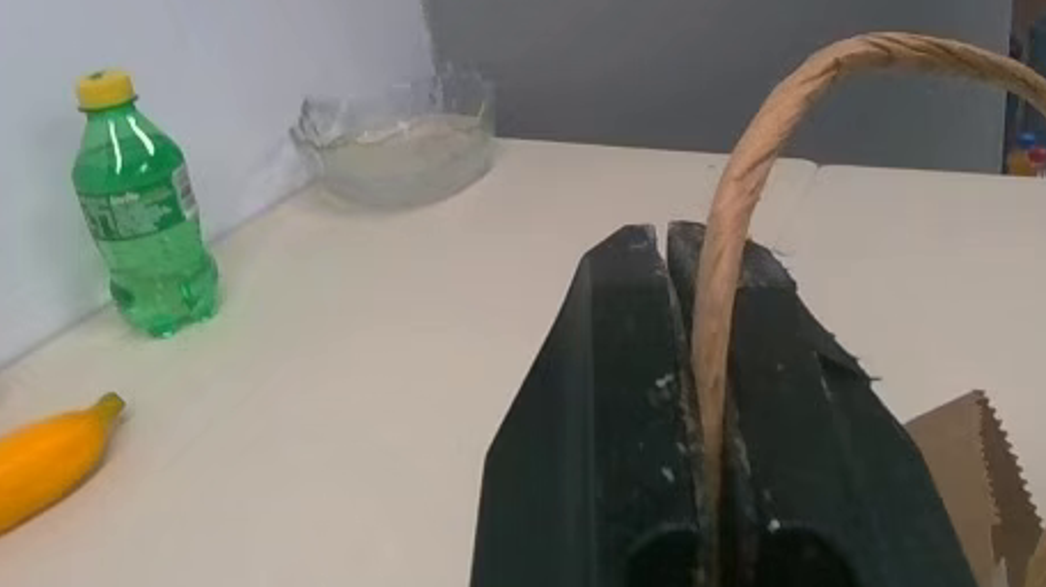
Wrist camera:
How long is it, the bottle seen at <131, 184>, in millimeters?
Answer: ~162 millimeters
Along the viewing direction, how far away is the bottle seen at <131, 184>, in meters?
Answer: ~0.512 meters
